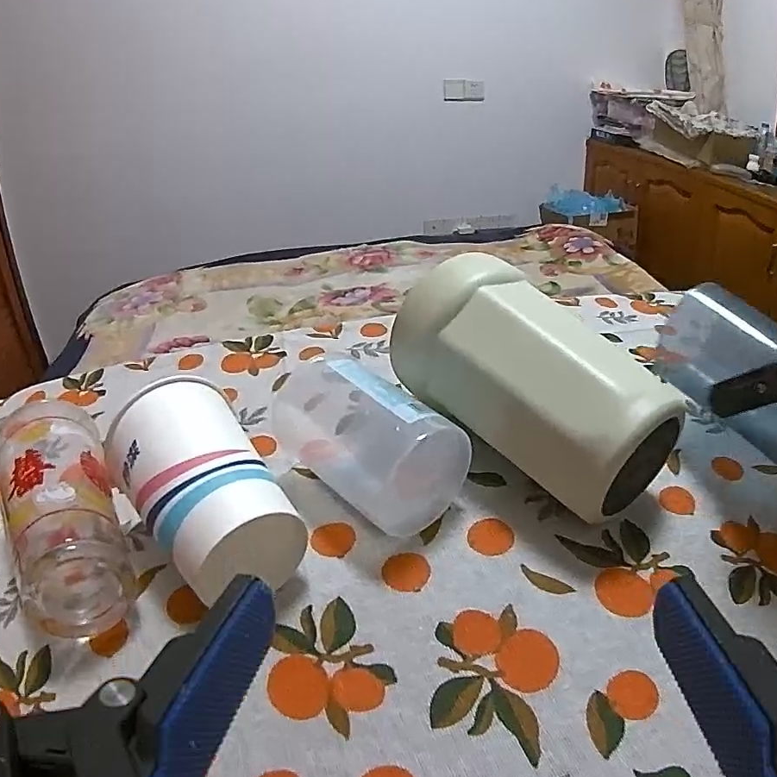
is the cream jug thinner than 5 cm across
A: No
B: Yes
A
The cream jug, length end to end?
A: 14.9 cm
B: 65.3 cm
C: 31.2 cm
A
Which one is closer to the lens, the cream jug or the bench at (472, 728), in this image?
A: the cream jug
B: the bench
B
